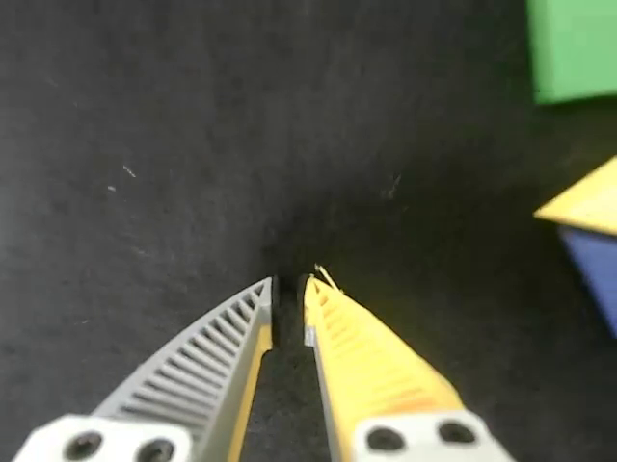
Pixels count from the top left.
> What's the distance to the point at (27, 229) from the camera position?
Roughly 139 millimeters.
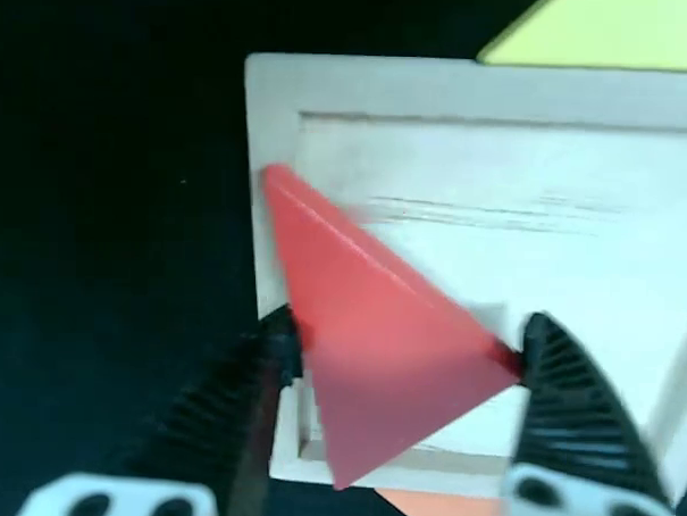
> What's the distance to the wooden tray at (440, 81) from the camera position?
Roughly 103 millimeters.
